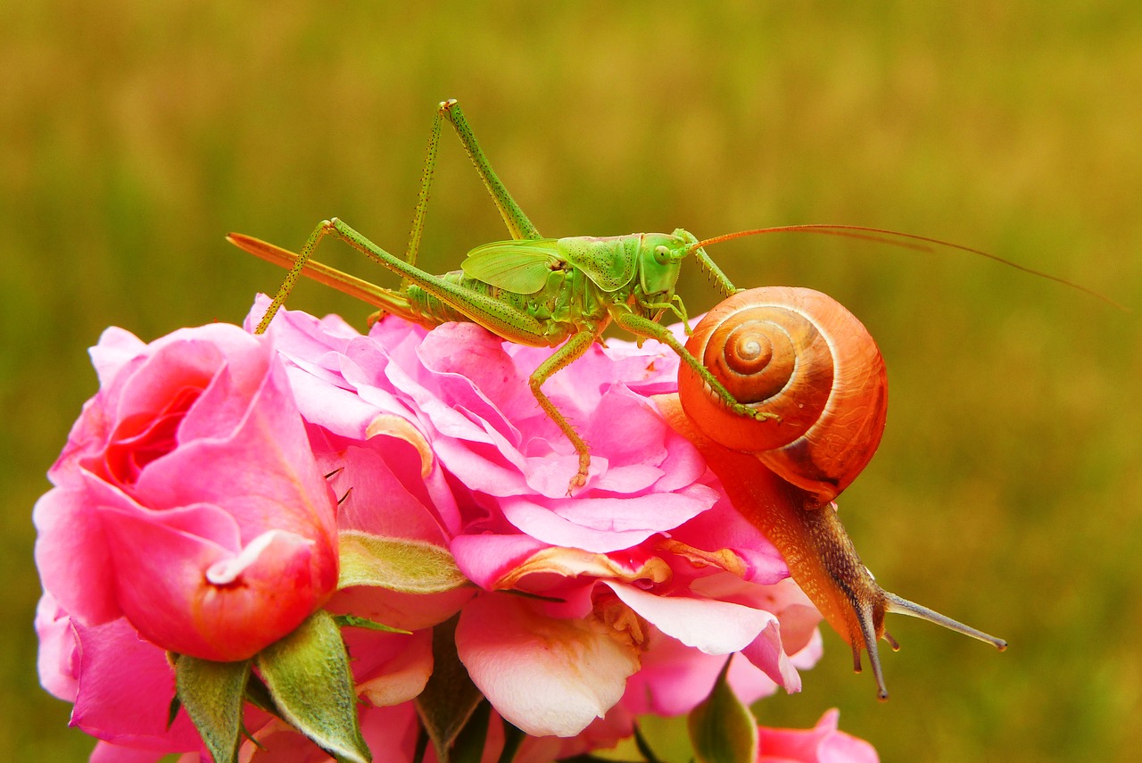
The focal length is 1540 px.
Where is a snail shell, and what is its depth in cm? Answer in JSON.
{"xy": [790, 385], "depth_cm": 14.5}
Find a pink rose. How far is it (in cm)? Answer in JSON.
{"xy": [525, 534], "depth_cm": 14.4}
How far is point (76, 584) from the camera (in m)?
0.131
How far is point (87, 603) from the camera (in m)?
0.132
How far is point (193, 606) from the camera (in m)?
0.129
